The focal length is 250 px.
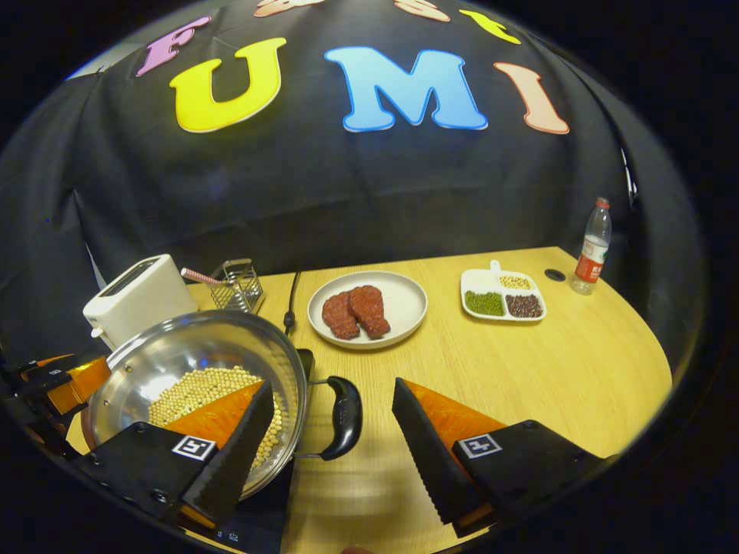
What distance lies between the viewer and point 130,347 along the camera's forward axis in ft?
0.646

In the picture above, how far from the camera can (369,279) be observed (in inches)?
20.29

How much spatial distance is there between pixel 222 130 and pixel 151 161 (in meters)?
0.244

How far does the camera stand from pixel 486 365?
1.011 feet

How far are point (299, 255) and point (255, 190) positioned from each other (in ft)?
0.722

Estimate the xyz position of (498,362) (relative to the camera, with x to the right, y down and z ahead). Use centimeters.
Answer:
(19.4, 13.7, 31.0)

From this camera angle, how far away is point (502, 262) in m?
0.568

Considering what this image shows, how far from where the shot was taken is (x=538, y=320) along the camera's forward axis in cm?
35.3

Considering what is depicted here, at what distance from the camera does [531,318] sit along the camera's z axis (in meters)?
0.356

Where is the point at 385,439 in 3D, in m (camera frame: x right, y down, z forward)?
(0.027, 0.211, 0.228)

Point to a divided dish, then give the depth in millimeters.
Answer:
(503,295), 422 millimeters

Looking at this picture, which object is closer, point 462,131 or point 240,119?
point 240,119

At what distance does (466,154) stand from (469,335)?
46.6 cm

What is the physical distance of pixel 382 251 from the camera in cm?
62.8

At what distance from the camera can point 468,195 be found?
55.7 cm

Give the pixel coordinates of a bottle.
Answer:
(593, 245)

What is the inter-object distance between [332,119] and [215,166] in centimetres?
30.7

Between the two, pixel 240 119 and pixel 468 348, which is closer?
pixel 468 348

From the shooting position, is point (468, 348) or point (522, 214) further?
point (522, 214)
